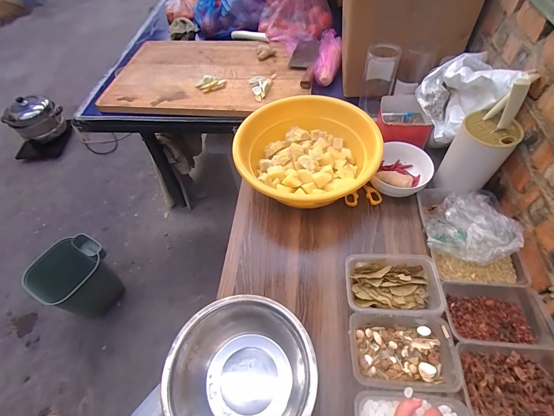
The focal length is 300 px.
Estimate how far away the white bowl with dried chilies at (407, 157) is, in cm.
73.4
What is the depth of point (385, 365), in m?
0.502
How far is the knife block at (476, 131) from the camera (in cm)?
62.4
